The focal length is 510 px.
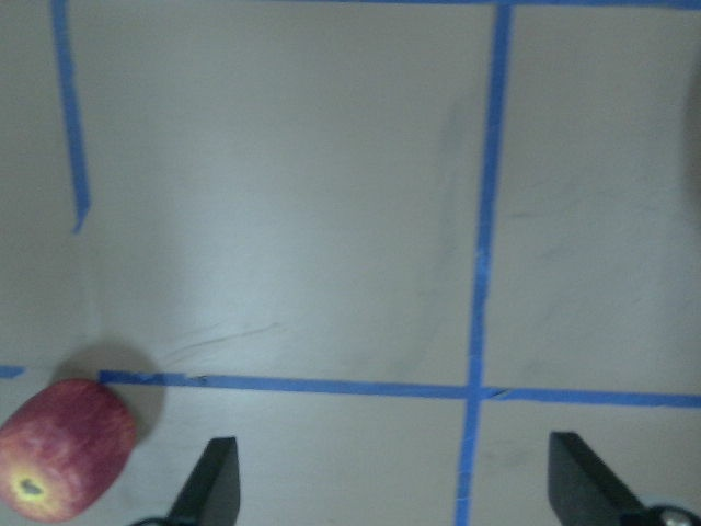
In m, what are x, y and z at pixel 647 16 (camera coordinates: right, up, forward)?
(0.155, 0.130, 0.266)

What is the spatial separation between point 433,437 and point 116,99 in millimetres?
287

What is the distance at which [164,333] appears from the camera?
0.329m

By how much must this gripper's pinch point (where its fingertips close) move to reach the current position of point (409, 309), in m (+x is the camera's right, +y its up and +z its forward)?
(0.023, 0.029, 0.157)

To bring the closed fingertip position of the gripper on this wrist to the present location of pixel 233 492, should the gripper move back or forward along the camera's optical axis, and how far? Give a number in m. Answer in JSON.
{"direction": "back", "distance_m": 0.021}

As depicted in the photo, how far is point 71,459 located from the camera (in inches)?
11.39

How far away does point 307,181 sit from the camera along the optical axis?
0.977ft

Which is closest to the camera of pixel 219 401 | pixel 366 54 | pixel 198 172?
pixel 366 54

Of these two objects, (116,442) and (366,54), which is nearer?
(366,54)

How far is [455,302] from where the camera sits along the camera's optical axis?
31.4 centimetres

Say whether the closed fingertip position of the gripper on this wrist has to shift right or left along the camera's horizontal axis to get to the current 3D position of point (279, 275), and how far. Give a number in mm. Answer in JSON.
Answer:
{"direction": "left", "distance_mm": 57}

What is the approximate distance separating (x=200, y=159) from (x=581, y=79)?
8.54 inches

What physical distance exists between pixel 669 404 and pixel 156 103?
36.7cm

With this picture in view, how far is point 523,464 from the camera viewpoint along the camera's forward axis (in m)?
0.344

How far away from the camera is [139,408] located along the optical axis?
13.64 inches

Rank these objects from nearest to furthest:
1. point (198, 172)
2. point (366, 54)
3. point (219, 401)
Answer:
point (366, 54) < point (198, 172) < point (219, 401)

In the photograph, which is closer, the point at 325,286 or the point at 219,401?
the point at 325,286

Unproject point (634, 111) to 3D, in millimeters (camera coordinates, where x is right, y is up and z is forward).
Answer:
(155, 83, 279)

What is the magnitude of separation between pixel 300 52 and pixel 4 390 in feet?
0.987

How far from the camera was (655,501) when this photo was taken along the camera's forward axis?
0.348 metres

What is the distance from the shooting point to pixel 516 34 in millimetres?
271

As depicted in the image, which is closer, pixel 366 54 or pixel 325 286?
pixel 366 54

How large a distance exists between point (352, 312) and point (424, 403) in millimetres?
79

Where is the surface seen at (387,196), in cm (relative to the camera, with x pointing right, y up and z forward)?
(2.0, 3.9, 29.8)

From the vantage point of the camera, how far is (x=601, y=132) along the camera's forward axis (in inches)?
11.14

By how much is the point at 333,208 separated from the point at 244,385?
13.2 cm

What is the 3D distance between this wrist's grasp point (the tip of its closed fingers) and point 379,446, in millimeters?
197
